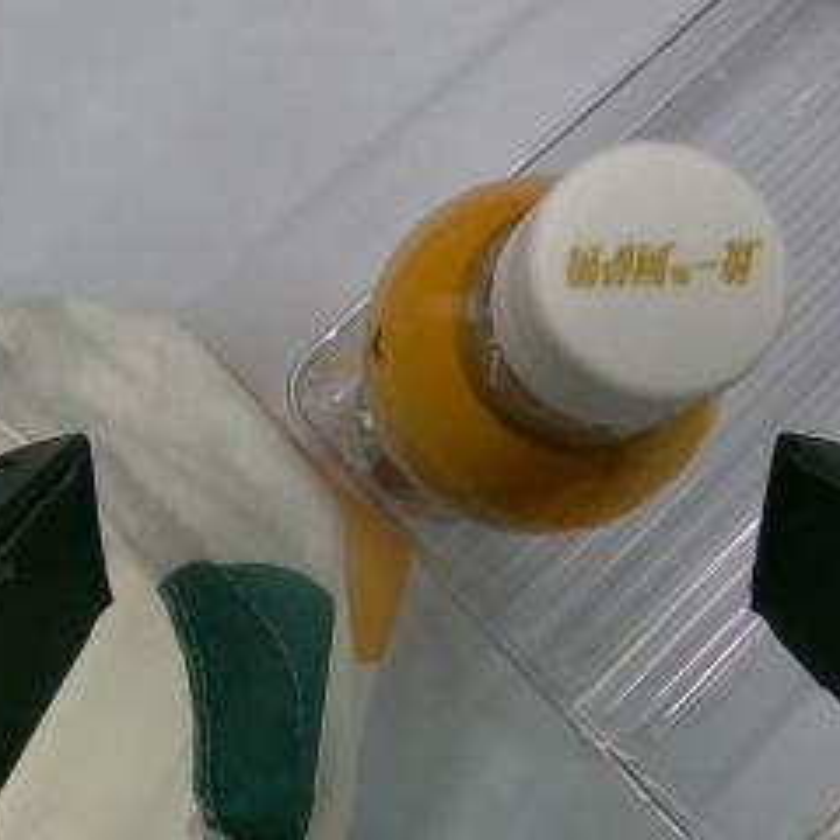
Measured in real life, the narrower of the bottle and the white cap @ (638, 274) is the white cap.
The displacement taking the bottle @ (579, 306) to the white cap @ (638, 274), expressed in the camera's left/right, up/down and forward/back, is 0.6 cm right, 0.3 cm up and 0.0 cm forward.
